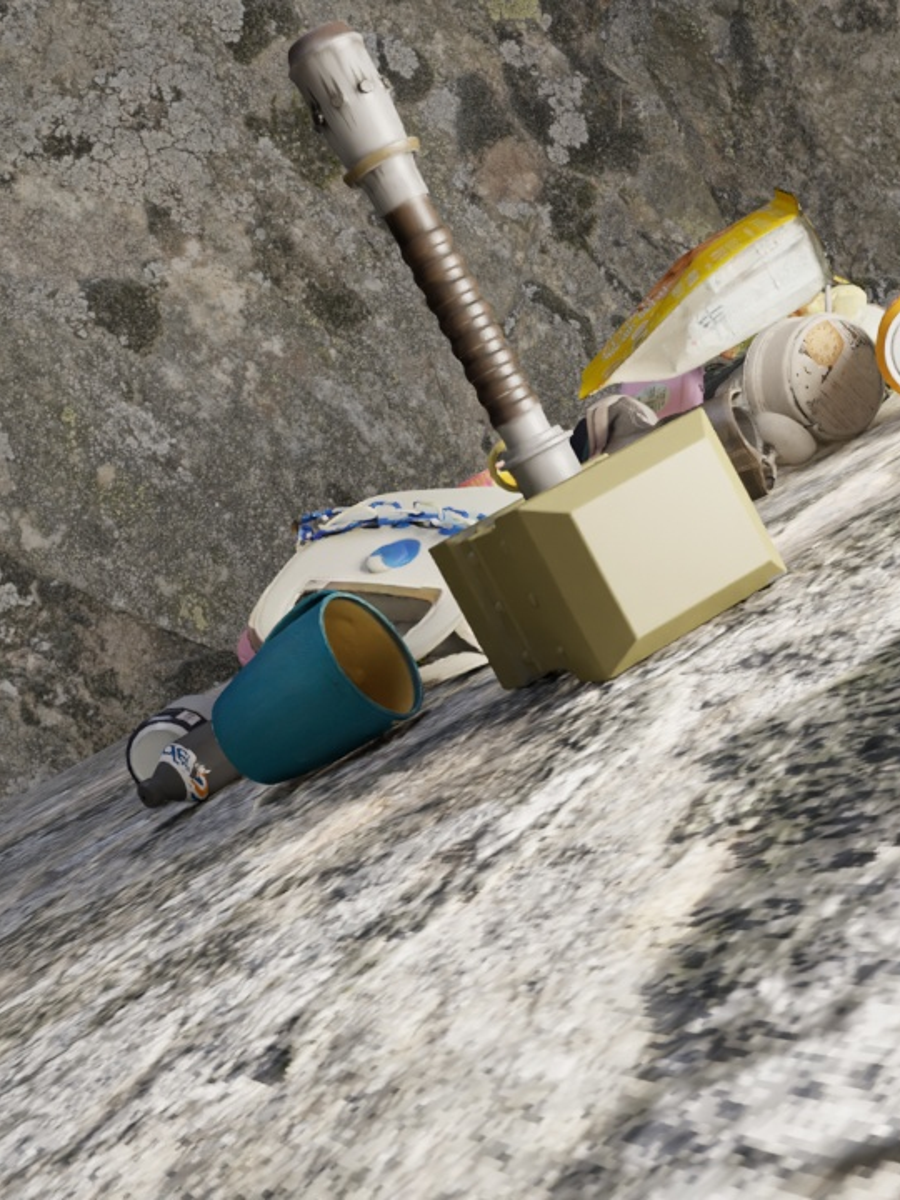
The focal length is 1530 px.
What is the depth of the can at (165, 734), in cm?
122.7
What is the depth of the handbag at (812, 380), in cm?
130.2
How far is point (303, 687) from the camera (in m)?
0.855
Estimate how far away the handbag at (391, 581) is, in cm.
100.3
